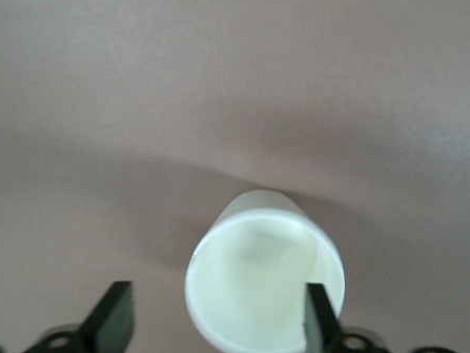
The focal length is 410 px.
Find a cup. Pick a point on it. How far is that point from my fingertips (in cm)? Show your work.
Where the fingertips would meet: at (217, 313), depth ~ 16.4 cm
Cup: at (245, 322), depth ~ 21.5 cm
Ahead = object depth - fingertip depth = 21.5 - 16.4 = 5.1 cm
Right of the fingertips ~ 1.2 cm
Down from the fingertips ~ 2.4 cm
Straight-line distance = sqrt(ahead**2 + right**2 + down**2) = sqrt(5.1**2 + 1.2**2 + 2.4**2) = 5.8 cm
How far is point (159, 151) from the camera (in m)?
0.270
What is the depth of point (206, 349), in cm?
29.6
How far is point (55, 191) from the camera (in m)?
0.275
